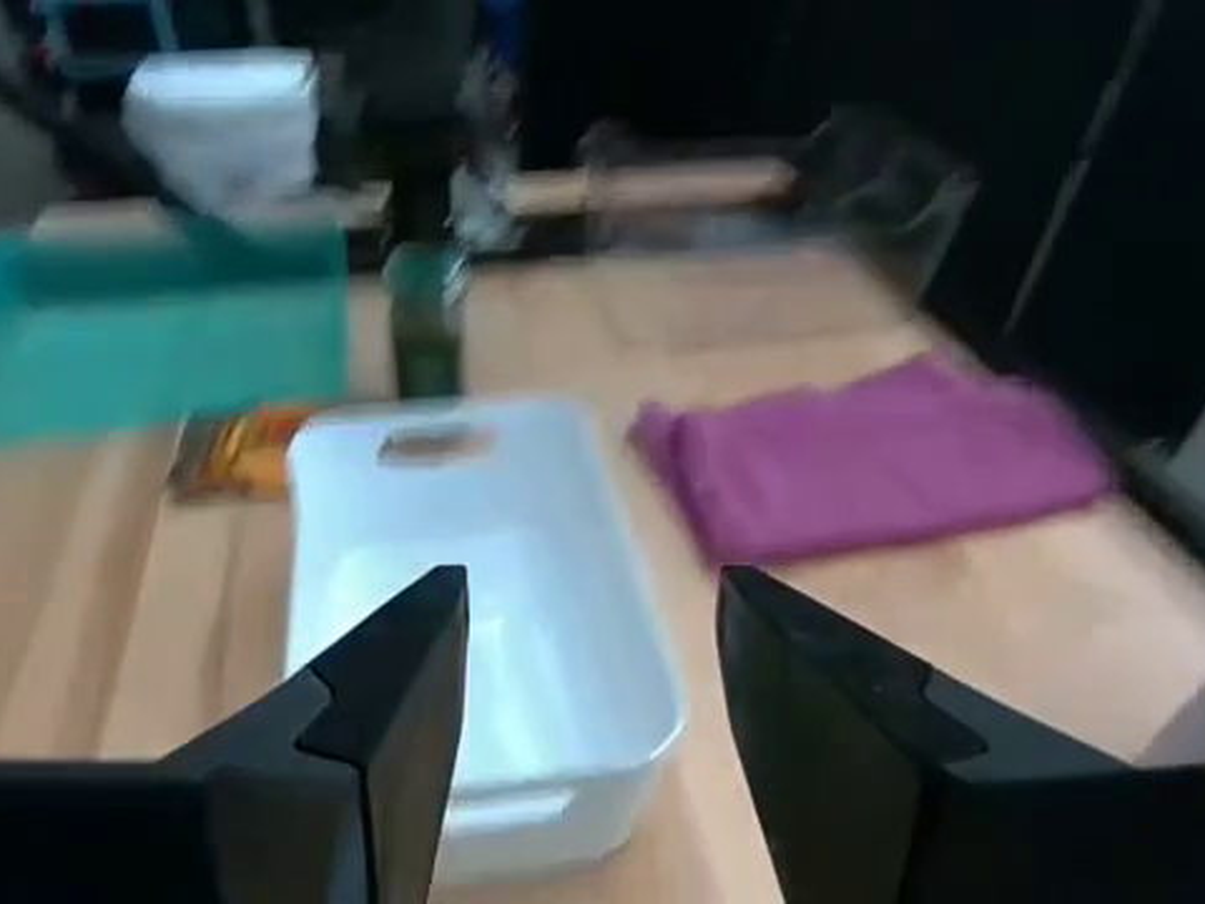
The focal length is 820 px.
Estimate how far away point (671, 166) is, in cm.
75.1
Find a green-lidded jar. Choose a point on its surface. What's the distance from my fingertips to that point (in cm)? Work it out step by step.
Where the fingertips would meet: at (590, 595), depth ≈ 10.9 cm
Green-lidded jar: at (428, 267), depth ≈ 45.2 cm
Forward = object depth - fingertip depth = 45.2 - 10.9 = 34.3 cm
Right of the fingertips ≈ -5.7 cm
Down from the fingertips ≈ -12.4 cm
Total distance = sqrt(forward^2 + right^2 + down^2) = sqrt(34.3^2 + (-5.7)^2 + (-12.4)^2) = 36.9 cm
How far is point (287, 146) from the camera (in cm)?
201.9
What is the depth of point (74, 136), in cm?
57.0
